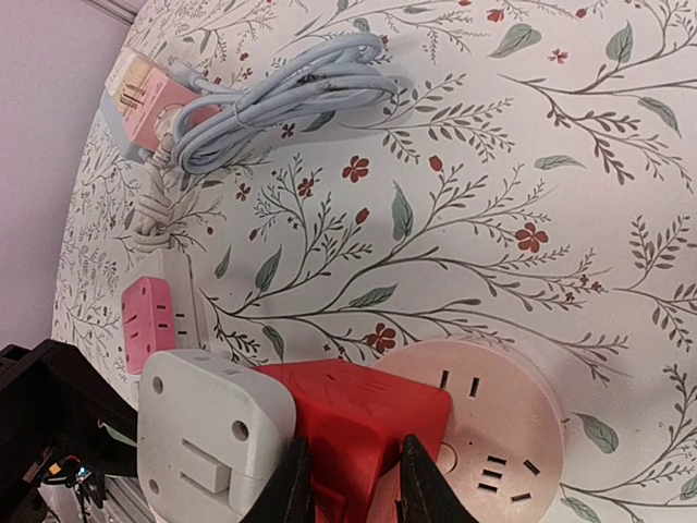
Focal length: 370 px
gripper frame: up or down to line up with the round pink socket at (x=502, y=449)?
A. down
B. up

A. down

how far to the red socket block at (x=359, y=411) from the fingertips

1.2 cm.

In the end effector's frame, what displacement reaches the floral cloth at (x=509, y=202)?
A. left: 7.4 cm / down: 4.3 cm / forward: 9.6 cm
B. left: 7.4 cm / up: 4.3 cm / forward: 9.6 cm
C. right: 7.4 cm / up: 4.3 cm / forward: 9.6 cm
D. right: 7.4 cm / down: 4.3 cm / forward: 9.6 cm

C. right: 7.4 cm / up: 4.3 cm / forward: 9.6 cm

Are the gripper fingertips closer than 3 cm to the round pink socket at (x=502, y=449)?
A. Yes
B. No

B. No

